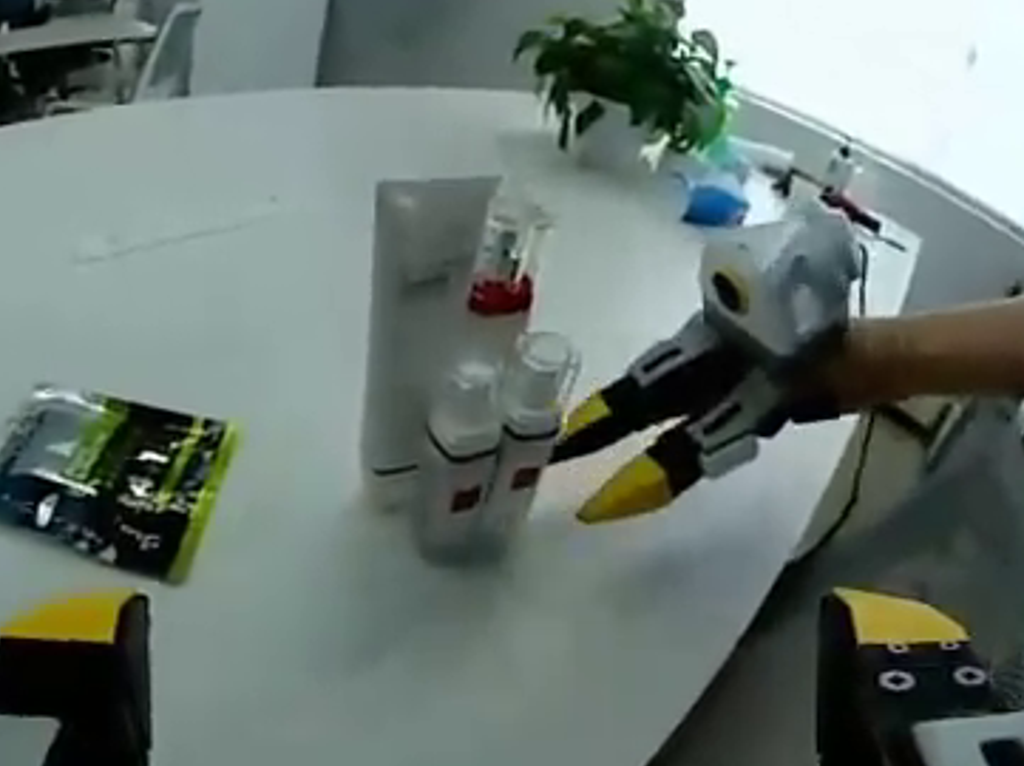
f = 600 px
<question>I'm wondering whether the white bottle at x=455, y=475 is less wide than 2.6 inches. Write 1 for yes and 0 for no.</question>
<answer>1</answer>
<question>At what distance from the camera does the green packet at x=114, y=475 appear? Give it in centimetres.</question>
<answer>Depth: 28.5 centimetres.</answer>
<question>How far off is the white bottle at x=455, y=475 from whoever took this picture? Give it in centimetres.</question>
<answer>26.1 centimetres from the camera.</answer>
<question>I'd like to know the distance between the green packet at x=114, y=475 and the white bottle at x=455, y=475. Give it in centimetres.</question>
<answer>roughly 19.8 centimetres</answer>
